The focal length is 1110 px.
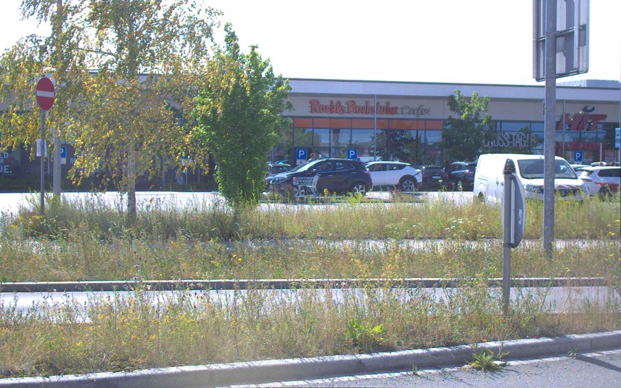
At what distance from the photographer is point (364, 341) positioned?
7.82 m

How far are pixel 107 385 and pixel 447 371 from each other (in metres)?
2.42

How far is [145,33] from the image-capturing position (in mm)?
20354

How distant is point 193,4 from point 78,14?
2233 mm

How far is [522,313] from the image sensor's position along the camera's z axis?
28.9 ft

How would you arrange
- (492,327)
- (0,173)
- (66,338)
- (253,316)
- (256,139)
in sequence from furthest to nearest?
(0,173) → (256,139) → (492,327) → (253,316) → (66,338)

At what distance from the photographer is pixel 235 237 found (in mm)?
15607

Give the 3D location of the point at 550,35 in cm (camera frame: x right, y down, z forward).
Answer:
(360, -227, 1642)

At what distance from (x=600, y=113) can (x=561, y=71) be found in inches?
2445

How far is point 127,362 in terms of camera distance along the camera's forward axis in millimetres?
7269

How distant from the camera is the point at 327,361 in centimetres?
753

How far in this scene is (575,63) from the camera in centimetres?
1550

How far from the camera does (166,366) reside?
7.16 m

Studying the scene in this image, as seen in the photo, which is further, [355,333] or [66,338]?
[355,333]

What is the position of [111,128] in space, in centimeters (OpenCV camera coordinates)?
(-366, -114, 2054)

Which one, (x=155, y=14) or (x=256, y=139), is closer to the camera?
(x=155, y=14)

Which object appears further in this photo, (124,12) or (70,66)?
(70,66)

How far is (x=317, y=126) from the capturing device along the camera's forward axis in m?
69.8

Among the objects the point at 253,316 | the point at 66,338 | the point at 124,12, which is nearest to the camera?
the point at 66,338

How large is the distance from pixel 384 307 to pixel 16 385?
2959 millimetres

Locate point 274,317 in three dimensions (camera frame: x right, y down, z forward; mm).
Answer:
(-239, 889, 7814)

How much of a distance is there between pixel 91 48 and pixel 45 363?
581 inches

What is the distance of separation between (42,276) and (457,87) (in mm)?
56295
